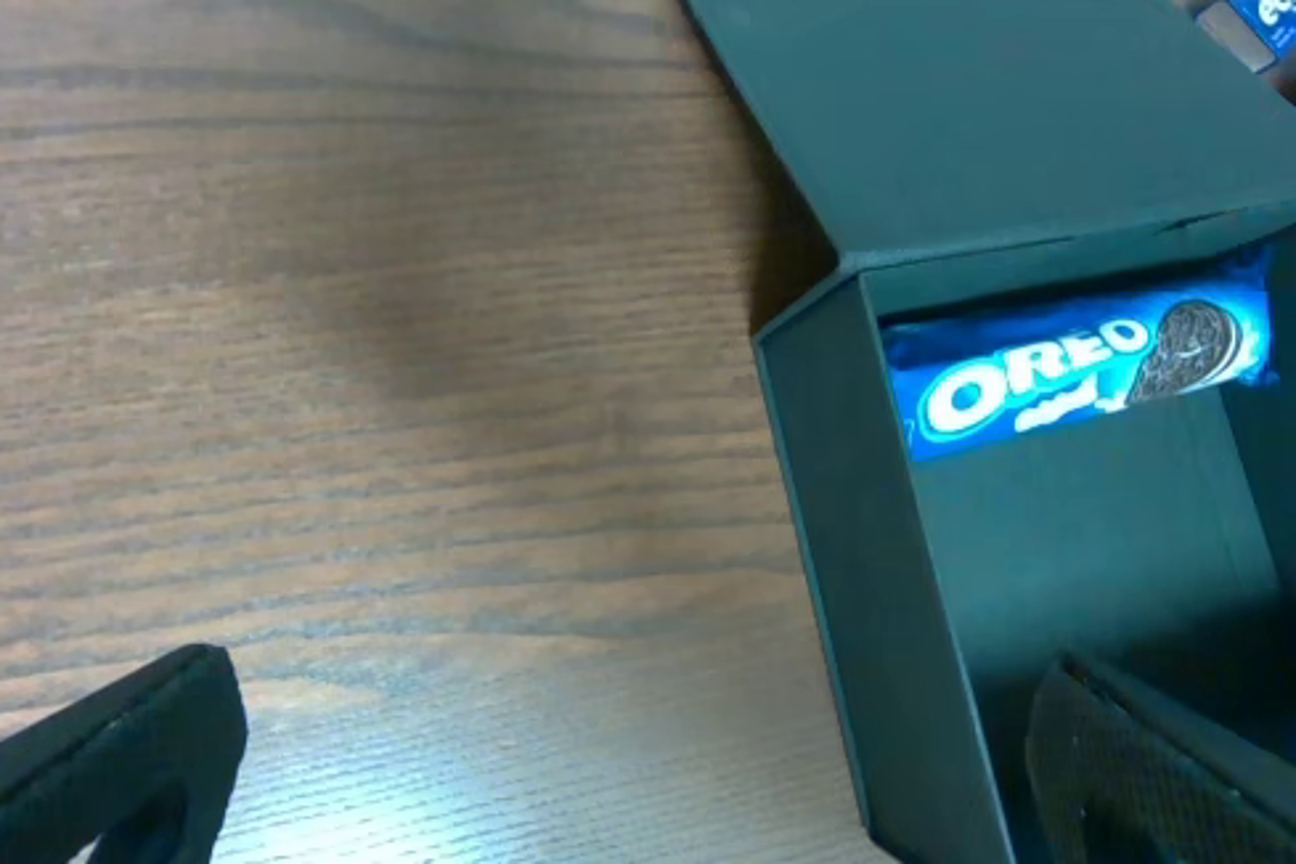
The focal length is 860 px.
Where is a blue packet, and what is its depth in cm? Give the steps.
Position in the image: (1008, 372)
Endpoints: (1075, 297), (1098, 414)
Apparent size = sqrt((1098 - 1075)**2 + (414 - 297)**2) = 119 px
True size ~ 4.3 cm
Distance = focal length * true size / apparent size = 860 * 4.3 / 119 = 31.1 cm
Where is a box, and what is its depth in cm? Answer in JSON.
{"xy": [1021, 131], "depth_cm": 29.2}
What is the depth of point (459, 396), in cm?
29.8
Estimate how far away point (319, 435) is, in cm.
28.6
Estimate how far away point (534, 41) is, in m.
0.329
